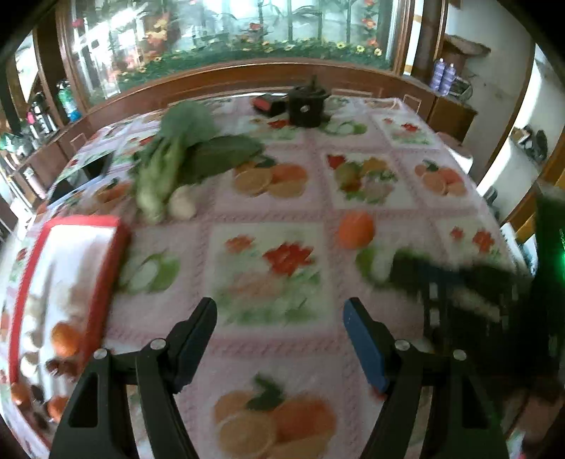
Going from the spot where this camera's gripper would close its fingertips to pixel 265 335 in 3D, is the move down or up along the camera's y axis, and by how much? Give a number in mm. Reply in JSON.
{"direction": "down", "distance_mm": 34}

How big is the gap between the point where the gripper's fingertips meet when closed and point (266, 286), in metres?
0.045

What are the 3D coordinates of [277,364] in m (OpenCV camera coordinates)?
(-0.001, 0.088, 0.141)

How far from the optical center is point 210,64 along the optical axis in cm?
75.5

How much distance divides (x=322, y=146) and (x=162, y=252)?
245 millimetres

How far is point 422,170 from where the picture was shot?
0.812 feet

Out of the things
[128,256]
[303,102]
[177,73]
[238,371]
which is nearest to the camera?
[238,371]

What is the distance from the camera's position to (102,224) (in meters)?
0.184

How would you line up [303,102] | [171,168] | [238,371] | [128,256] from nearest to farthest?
[238,371] → [128,256] → [171,168] → [303,102]

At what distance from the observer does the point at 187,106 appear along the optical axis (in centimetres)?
24.4

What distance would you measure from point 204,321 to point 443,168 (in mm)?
356

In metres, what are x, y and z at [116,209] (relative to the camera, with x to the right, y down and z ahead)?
(-0.214, -0.045, 0.225)

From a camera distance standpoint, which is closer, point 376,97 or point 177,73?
point 177,73

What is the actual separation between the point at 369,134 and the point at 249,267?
0.930 ft

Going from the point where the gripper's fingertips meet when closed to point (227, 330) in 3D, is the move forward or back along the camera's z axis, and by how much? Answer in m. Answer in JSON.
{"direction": "forward", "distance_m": 0.023}

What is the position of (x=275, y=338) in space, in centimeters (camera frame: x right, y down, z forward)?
(-0.3, 7.1, 15.1)

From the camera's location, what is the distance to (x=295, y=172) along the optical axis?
25.0cm

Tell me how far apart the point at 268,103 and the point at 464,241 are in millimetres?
356

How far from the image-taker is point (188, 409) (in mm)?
117

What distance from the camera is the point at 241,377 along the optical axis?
0.135 meters

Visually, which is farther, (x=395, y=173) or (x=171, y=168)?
(x=395, y=173)

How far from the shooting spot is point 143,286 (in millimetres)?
170

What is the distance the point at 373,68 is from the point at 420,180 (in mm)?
1057

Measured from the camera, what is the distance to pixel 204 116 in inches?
10.16

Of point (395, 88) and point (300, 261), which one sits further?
point (395, 88)

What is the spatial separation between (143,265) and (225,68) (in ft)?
3.370

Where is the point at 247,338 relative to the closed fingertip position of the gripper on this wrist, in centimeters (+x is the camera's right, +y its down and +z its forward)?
(-2.4, 3.6, 2.0)
